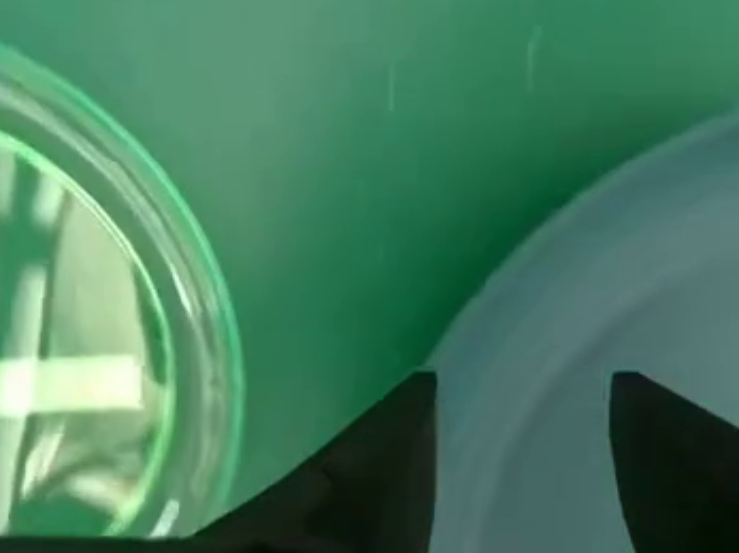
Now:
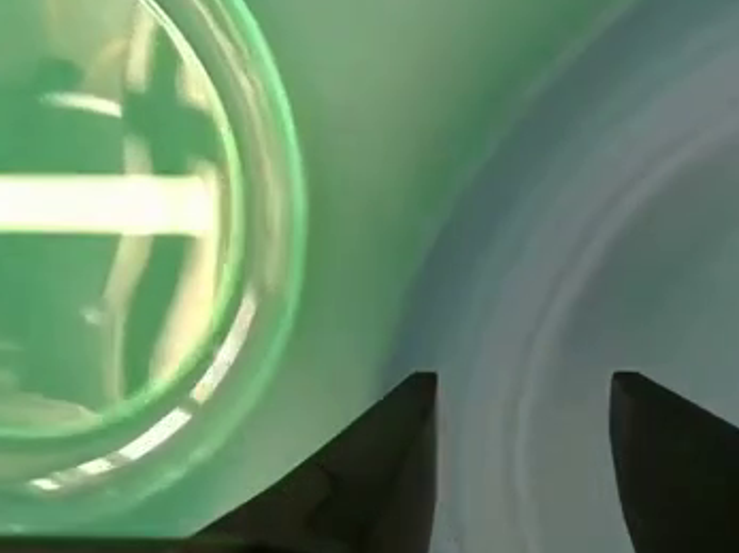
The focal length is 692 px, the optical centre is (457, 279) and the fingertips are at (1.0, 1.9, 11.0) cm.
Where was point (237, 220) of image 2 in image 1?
[165, 404]
